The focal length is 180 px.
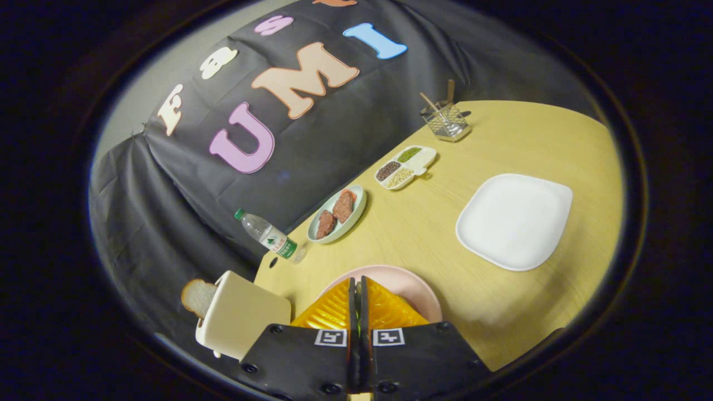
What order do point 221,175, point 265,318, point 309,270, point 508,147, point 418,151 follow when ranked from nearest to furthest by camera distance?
point 265,318 → point 508,147 → point 309,270 → point 418,151 → point 221,175

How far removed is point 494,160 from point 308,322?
1.287ft

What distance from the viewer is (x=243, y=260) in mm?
790

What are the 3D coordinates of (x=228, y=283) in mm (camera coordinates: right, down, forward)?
(-229, 150, 227)

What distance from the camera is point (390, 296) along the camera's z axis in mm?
109

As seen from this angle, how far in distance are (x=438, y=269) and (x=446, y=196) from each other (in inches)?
6.31

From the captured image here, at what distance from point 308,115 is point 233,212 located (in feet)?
2.152

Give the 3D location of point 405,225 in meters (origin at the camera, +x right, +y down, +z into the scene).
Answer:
(0.079, 0.036, 0.321)

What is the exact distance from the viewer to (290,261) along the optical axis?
18.60 inches

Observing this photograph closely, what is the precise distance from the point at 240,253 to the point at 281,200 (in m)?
0.419

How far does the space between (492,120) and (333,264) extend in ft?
2.095

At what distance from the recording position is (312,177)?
784 millimetres

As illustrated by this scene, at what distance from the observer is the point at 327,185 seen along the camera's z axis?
2.656 feet

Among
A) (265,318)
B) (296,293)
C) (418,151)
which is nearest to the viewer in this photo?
(265,318)

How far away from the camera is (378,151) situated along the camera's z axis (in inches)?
30.02

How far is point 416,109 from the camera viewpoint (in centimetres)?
67.1

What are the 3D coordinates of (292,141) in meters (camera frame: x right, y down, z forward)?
(-0.297, -0.325, 0.697)

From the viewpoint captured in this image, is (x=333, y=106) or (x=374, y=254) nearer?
(x=374, y=254)

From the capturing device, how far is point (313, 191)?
81.3 centimetres

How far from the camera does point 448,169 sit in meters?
0.361

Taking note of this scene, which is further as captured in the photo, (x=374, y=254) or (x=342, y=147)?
(x=342, y=147)

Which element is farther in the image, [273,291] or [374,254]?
[273,291]

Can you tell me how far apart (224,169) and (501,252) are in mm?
1029
